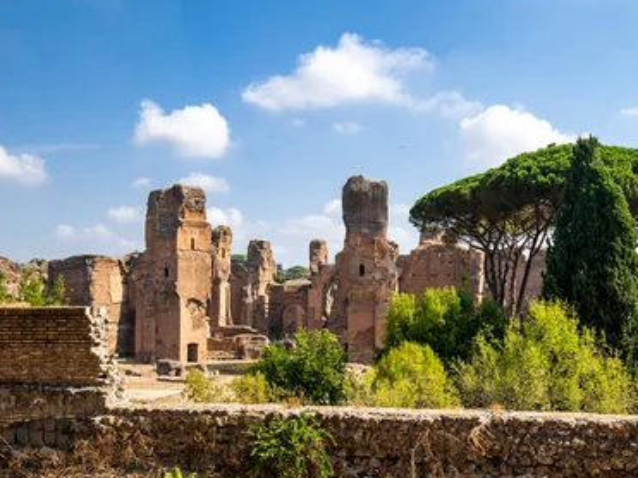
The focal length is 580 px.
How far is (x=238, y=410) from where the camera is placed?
7.37 m

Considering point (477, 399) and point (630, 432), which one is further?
point (477, 399)

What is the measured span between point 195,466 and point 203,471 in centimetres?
14

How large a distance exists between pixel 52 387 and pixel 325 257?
1423 inches

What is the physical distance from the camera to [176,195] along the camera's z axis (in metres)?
29.3

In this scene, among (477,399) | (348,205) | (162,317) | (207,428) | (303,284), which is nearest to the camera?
(207,428)

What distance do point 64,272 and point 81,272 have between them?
146 centimetres

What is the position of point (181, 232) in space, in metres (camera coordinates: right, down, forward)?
(-6.77, -0.28, 29.48)

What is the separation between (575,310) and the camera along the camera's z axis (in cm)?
1409

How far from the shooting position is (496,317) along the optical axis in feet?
51.3

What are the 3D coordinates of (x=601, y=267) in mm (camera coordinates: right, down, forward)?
(6998, 711, 13886)

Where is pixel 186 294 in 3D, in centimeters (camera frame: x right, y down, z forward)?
(-656, 282, 2964)

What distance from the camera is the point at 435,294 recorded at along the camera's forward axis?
17332mm

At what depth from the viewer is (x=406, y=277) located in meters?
37.4

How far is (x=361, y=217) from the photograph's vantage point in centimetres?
2480

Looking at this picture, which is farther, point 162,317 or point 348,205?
point 162,317

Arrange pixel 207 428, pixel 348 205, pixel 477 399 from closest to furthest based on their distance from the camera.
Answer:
pixel 207 428
pixel 477 399
pixel 348 205

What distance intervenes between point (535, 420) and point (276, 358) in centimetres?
713

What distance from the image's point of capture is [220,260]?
125 feet

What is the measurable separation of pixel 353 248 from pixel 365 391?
42.6ft

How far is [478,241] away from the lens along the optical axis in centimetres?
2425

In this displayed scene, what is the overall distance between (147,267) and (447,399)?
22.0m

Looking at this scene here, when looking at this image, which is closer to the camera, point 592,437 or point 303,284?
point 592,437
